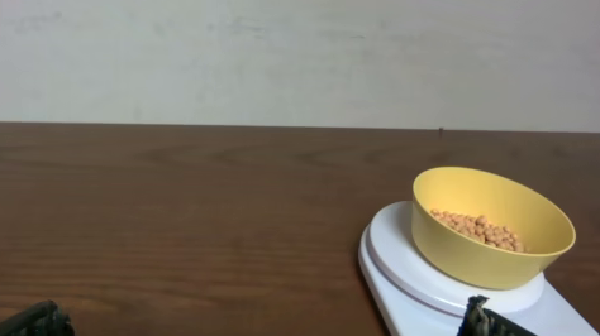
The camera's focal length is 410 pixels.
What's the depth to the surface at column 365, row 291? A rough figure will do. Reply in plain English.
Approximately 35 centimeters.
closest to cam between the surface at column 347, row 198 and the surface at column 399, row 250? Reply in plain English.
The closer one is the surface at column 399, row 250.
Looking at this photo, would you say the surface at column 175, row 241 is nearer to the camera than the surface at column 481, row 135? Write 1 for yes and 0 for no.
1
Compared with the surface at column 184, row 197, is the surface at column 274, row 162 closer to the camera? Write 1 for yes and 0 for no.
0
